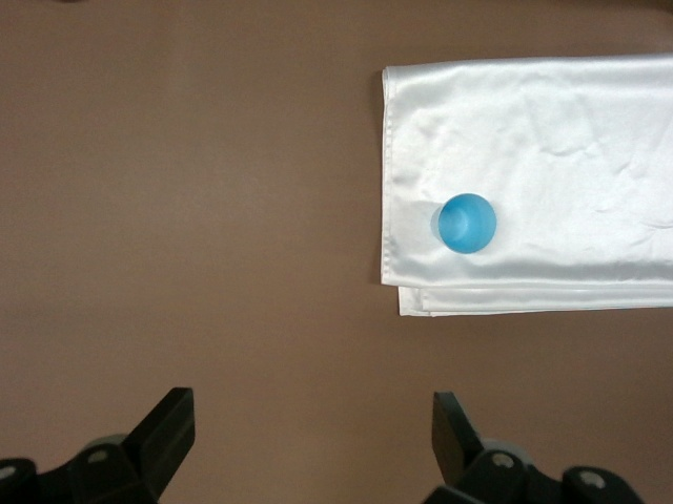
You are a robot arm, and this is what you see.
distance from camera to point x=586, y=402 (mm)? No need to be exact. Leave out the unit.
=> 607
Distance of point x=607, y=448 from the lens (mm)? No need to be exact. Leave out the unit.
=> 612
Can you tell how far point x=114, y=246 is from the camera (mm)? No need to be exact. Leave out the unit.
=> 608
